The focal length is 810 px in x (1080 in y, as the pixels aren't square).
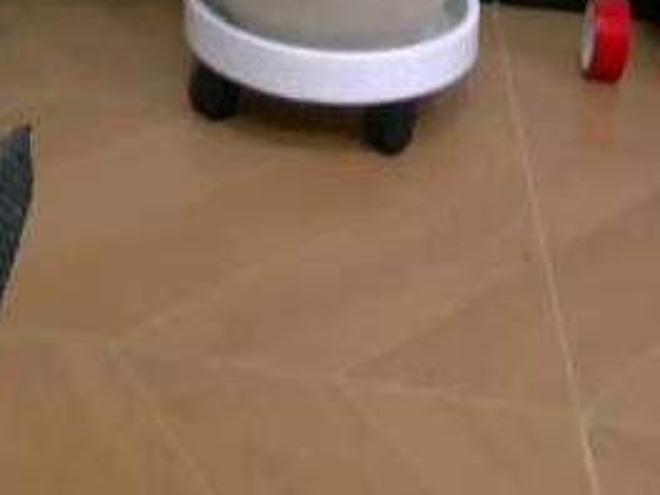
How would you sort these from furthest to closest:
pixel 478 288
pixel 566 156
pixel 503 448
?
pixel 566 156, pixel 478 288, pixel 503 448

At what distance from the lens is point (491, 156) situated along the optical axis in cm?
100.7

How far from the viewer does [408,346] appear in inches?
29.25

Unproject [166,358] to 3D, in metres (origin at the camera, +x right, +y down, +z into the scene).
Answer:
(-0.143, 0.071, 0.705)

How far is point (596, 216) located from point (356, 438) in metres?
0.407

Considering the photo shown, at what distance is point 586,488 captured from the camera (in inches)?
25.15

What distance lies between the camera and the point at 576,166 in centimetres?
100.0

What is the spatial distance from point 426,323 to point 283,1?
32.8 centimetres

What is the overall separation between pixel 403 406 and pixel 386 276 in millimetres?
150

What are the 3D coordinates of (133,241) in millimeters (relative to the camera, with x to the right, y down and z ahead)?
(-203, -6, 828)

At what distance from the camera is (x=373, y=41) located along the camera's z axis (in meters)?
0.937

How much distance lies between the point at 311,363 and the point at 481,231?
10.27 inches

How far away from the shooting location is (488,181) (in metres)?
0.959

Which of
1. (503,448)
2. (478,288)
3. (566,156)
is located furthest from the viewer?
(566,156)

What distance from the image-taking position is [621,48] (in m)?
1.142

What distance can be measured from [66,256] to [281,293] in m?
0.220

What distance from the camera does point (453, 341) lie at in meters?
0.751

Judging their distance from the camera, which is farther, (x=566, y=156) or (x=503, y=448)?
(x=566, y=156)

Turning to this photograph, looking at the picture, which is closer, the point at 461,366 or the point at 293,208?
the point at 461,366

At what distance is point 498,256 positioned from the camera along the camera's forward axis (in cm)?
85.3

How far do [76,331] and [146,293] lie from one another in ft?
0.241

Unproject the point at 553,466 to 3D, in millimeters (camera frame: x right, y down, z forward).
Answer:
(174, 126, 652)
